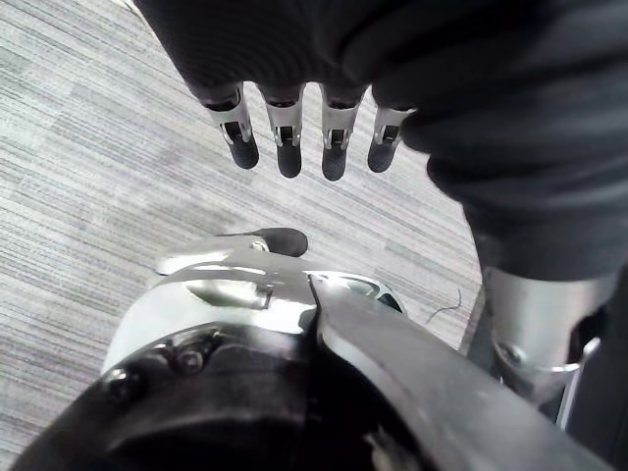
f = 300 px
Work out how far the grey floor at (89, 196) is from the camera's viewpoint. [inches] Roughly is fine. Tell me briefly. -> The distance from the camera to the grey floor at (89, 196) is 20 in.
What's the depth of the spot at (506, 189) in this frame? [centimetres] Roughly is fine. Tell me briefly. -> The spot at (506, 189) is at a depth of 6 cm.
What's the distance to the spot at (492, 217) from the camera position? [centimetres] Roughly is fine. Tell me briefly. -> The camera is separated from the spot at (492, 217) by 7 cm.
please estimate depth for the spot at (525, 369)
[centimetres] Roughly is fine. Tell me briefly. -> The spot at (525, 369) has a depth from the camera of 9 cm.
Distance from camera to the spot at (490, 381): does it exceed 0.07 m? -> yes
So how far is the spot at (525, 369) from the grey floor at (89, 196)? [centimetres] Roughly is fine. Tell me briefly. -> The 3D distance between the spot at (525, 369) and the grey floor at (89, 196) comes to 64 cm.
